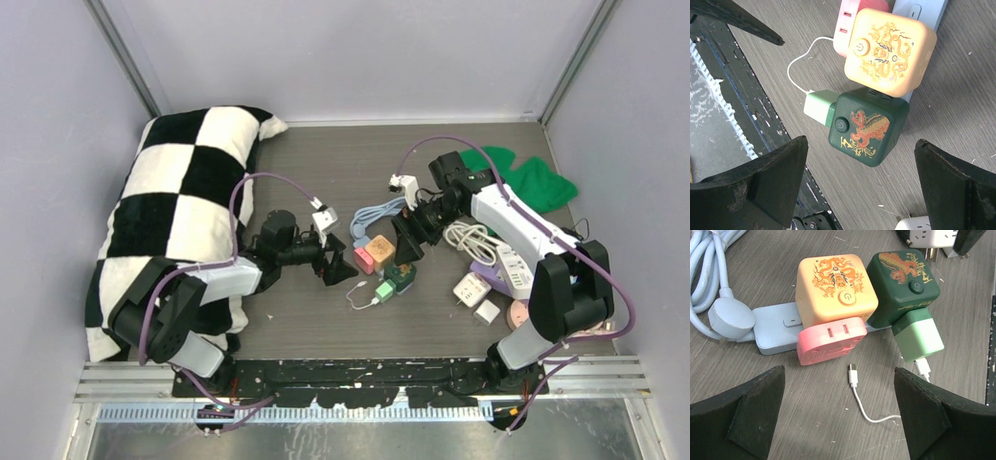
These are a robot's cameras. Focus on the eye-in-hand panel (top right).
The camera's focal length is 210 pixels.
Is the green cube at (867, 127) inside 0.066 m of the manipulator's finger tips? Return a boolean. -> True
